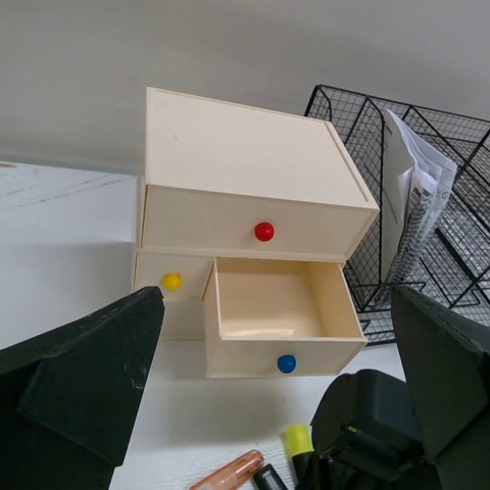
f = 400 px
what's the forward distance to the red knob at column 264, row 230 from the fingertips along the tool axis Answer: roughly 17.5 cm
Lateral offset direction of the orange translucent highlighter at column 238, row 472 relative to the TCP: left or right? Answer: left
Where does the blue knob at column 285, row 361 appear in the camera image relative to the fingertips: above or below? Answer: below
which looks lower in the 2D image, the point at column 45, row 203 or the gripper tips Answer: the gripper tips
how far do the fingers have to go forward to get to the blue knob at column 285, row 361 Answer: roughly 8.0 cm
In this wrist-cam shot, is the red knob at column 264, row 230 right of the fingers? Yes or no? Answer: no
